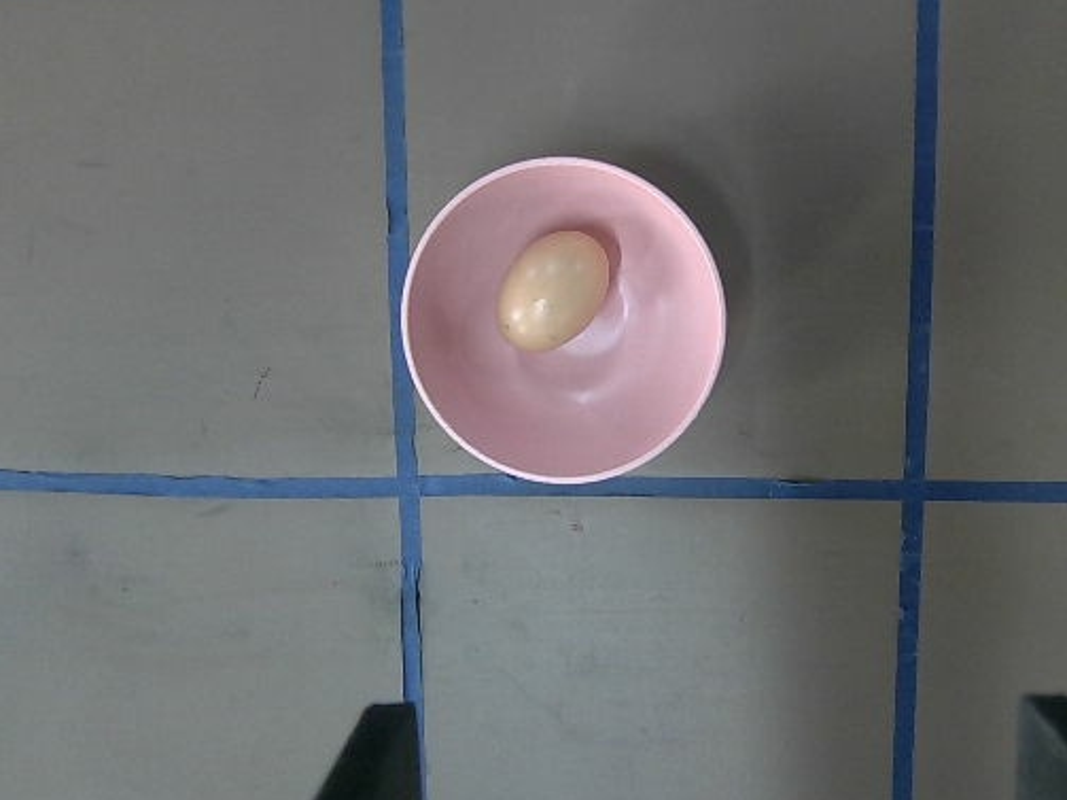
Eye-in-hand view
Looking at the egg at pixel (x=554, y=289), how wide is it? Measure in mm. approx. 58 mm
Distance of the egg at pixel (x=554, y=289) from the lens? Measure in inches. approx. 16.7 in
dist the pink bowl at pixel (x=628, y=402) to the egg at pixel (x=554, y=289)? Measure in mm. approx. 62 mm
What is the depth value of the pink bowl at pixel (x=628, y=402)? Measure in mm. approx. 443 mm
